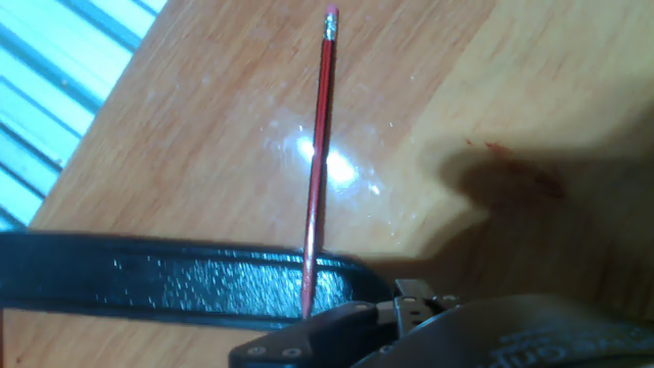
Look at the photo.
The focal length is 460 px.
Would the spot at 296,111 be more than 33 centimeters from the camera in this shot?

No.

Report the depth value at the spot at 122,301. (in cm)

26.3 centimeters.

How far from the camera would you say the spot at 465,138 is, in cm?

26.0 centimeters.

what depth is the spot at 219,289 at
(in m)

0.258 meters.

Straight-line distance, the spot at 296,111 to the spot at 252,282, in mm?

100 millimeters.

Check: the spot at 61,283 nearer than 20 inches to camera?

Yes.

